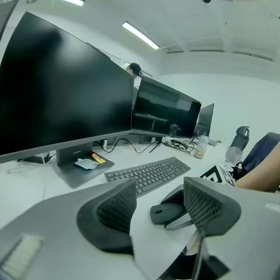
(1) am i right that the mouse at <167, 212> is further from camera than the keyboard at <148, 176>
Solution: No.
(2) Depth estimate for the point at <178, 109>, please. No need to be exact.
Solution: 69 cm.
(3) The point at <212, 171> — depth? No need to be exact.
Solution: 18 cm.
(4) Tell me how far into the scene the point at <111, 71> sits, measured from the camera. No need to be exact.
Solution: 36 cm.
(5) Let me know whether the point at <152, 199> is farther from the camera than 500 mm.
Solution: No.
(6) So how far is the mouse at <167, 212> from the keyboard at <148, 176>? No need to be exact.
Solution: 17 cm.
